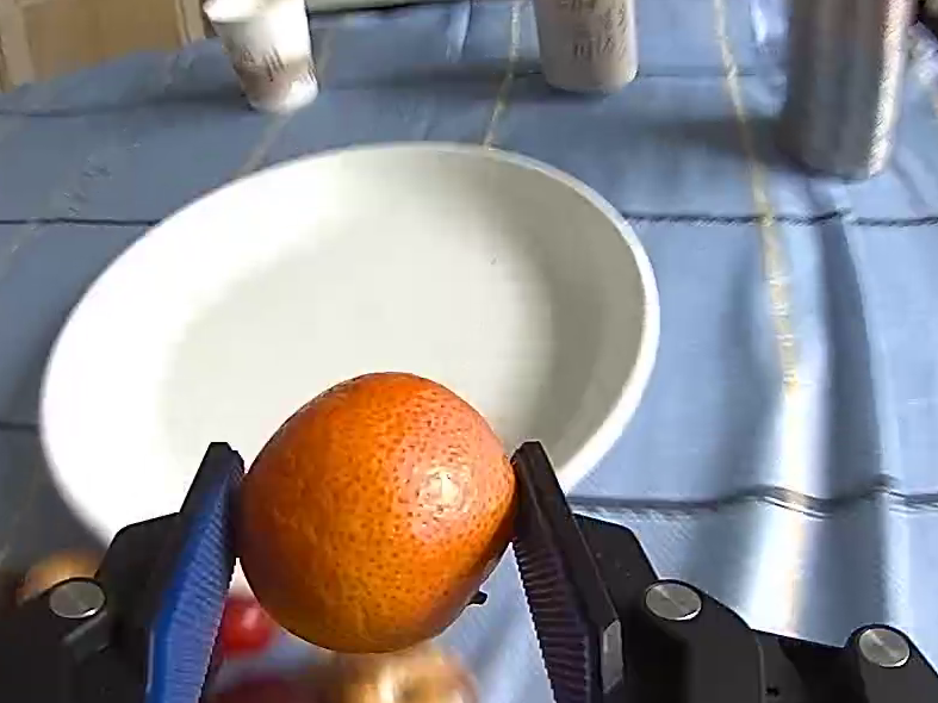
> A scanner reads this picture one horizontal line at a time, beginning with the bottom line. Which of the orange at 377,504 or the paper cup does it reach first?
the orange
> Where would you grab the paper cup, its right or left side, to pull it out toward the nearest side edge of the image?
left
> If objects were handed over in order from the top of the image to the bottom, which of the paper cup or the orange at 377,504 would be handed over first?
the paper cup
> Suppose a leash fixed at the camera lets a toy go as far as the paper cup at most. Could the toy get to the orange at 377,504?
yes
